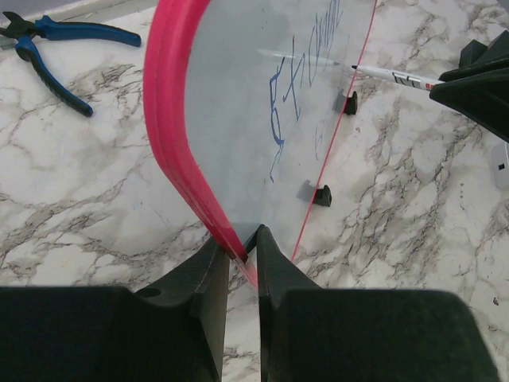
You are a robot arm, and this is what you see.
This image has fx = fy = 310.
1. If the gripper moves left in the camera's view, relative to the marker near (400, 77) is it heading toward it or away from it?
away from it
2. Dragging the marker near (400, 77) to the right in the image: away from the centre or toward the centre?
away from the centre
